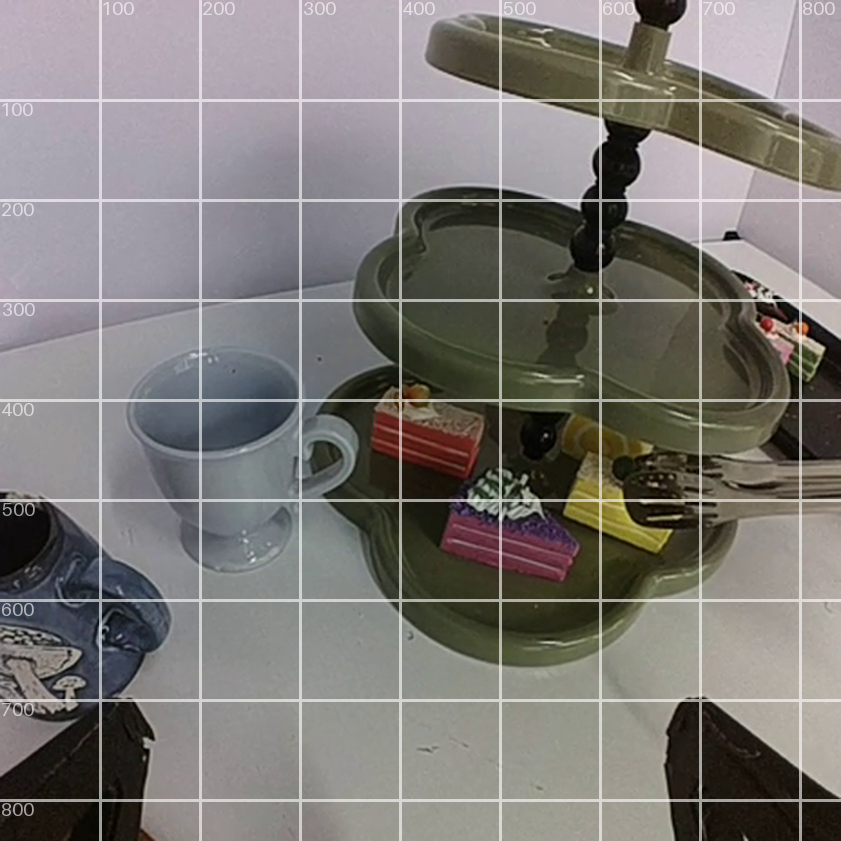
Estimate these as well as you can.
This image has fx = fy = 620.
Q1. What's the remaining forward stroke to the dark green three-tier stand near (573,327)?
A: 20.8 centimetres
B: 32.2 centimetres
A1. A: 20.8 centimetres

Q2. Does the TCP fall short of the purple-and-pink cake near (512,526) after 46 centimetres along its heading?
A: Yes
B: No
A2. B: No

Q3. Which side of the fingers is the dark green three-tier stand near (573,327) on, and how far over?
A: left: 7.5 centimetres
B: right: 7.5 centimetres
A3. B: right: 7.5 centimetres

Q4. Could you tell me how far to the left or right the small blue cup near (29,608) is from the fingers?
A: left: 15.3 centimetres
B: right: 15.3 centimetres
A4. A: left: 15.3 centimetres

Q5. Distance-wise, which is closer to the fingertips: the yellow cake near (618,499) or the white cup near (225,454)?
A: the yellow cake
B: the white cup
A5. B: the white cup

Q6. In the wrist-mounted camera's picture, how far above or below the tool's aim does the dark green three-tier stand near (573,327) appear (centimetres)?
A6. Up: 1.0 centimetres.

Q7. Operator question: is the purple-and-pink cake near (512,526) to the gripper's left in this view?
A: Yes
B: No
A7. B: No

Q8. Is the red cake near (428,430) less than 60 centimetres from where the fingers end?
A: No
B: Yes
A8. B: Yes

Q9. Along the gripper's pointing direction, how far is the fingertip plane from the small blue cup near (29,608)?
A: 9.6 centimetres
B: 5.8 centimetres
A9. A: 9.6 centimetres

